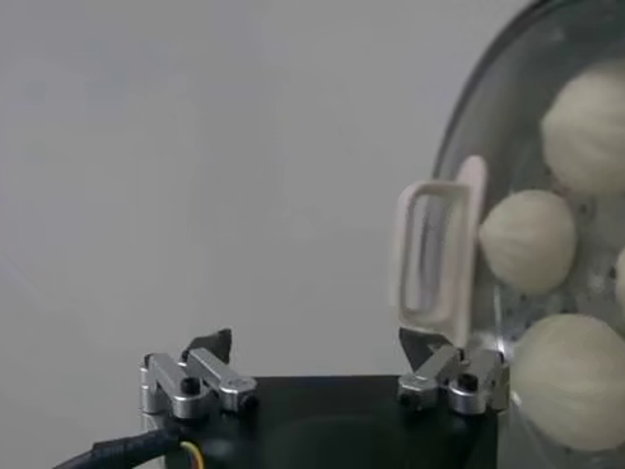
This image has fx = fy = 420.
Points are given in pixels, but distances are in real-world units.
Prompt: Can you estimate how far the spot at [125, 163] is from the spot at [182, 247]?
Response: approx. 132 mm

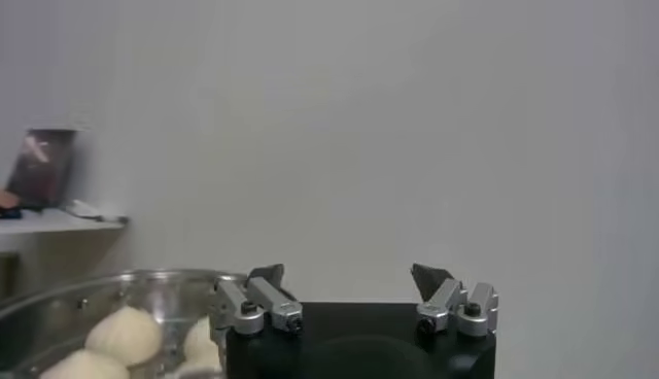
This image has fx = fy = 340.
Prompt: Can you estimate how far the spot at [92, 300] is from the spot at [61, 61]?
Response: approx. 1150 mm

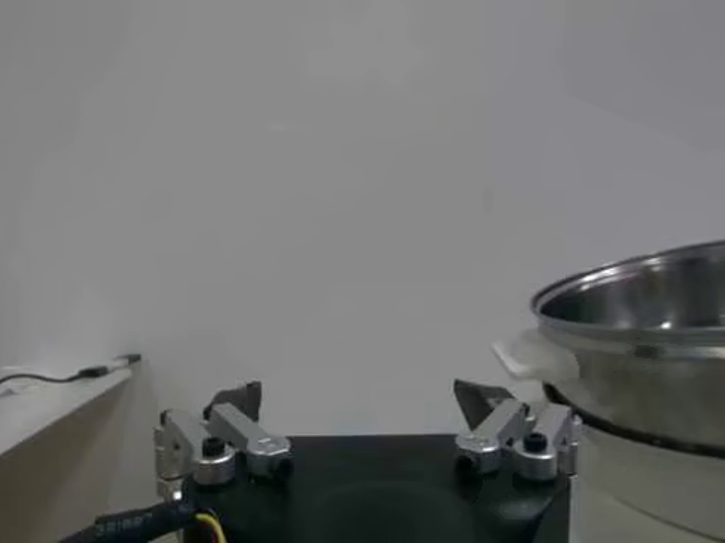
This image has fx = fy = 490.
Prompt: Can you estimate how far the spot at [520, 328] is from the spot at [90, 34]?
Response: approx. 729 mm

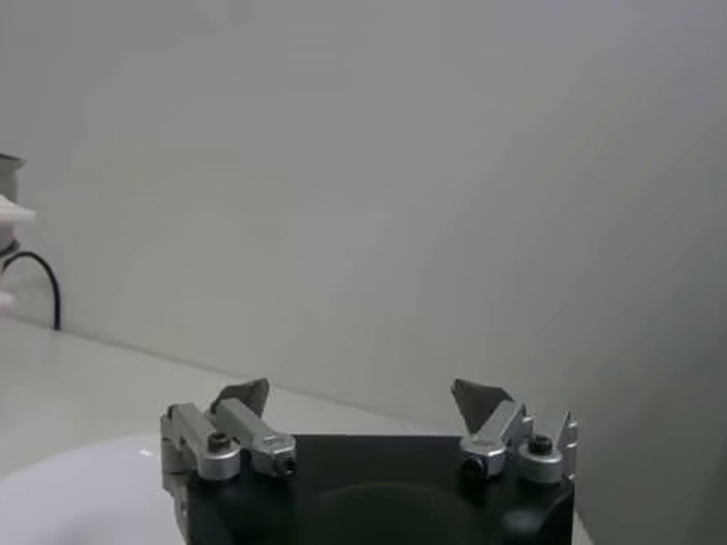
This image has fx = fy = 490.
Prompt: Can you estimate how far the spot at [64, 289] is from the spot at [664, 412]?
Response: approx. 772 mm

